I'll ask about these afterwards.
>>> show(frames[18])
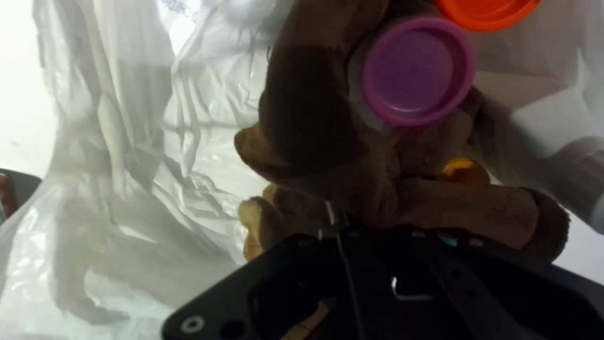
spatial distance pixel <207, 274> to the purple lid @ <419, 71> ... 18.2 centimetres
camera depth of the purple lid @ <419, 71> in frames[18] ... 16.3 centimetres
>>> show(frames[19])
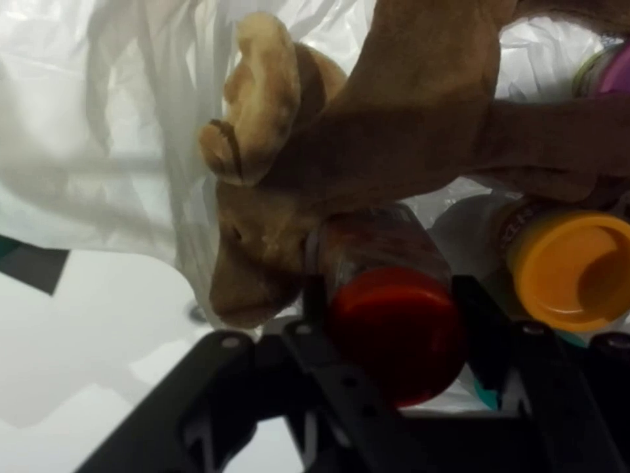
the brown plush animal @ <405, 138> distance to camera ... 17.0 centimetres
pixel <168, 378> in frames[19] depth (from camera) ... 10.4 centimetres
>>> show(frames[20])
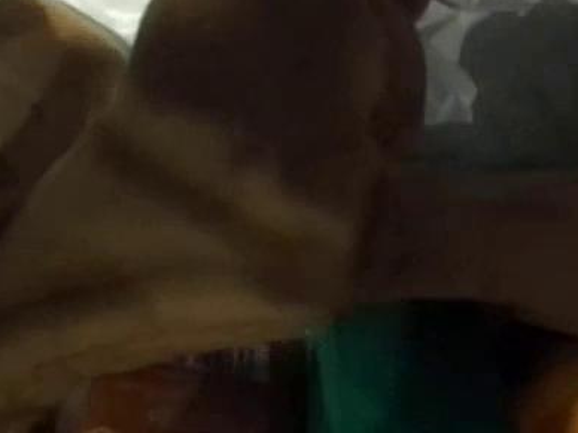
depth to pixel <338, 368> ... 19.9 centimetres
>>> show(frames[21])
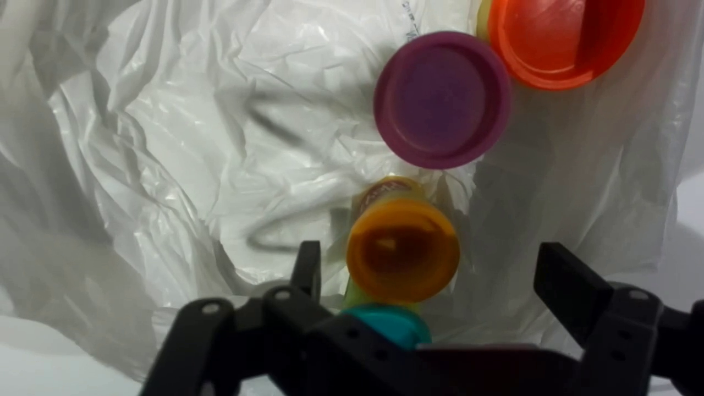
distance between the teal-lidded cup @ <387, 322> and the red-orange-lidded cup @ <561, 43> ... 13.3 centimetres
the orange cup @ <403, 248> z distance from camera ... 18.2 centimetres
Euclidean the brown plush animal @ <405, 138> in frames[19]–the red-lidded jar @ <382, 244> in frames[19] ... 3.8 centimetres
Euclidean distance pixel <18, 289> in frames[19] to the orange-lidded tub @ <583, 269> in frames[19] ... 28.6 centimetres
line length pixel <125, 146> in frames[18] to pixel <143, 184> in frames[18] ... 2.6 centimetres
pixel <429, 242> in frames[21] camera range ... 18.0 centimetres
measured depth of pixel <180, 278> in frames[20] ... 18.9 centimetres
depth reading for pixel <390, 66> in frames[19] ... 17.2 centimetres
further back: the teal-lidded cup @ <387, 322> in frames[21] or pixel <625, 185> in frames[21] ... The teal-lidded cup @ <387, 322> in frames[21]
